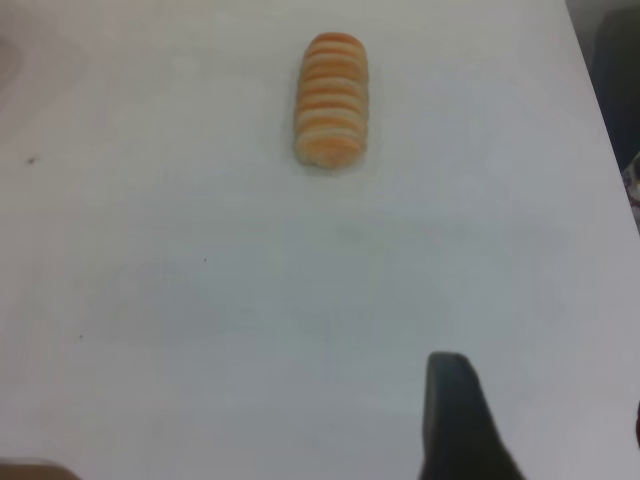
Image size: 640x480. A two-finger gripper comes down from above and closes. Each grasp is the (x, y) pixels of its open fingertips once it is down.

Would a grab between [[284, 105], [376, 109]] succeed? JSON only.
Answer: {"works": true}

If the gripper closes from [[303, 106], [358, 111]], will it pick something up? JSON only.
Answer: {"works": false, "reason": "too_narrow"}

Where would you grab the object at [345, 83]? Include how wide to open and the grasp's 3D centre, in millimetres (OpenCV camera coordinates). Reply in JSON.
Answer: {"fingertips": [[284, 102], [377, 110]], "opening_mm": 84, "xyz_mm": [15, -125, 551]}

